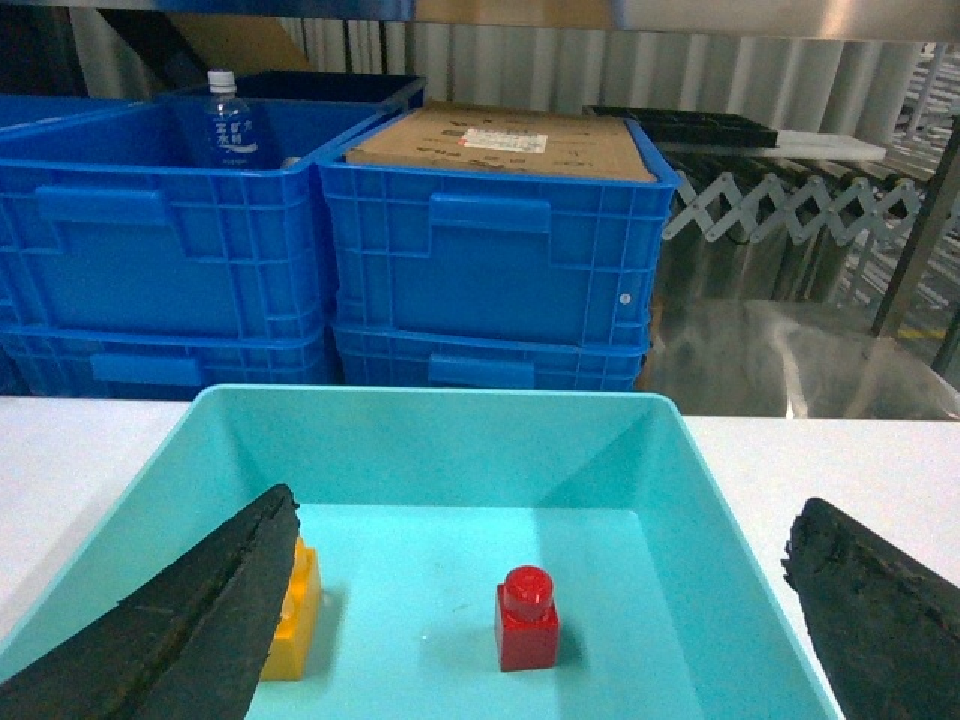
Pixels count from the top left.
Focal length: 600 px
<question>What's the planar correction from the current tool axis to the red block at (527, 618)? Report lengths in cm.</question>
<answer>The sideways and vertical offset from the gripper's axis to the red block at (527, 618) is 0.9 centimeters right and 19.6 centimeters down.</answer>
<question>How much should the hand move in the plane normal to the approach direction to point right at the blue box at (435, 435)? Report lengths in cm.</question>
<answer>In gripper coordinates, pointing the fingers straight at the blue box at (435, 435) calls for a shift of 4.9 centimeters left and 17.4 centimeters down.</answer>
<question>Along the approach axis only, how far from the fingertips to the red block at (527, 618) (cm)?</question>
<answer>About 13.1 centimeters along the axis.</answer>
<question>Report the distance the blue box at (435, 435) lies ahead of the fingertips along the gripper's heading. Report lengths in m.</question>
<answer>Approximately 0.261 meters.</answer>
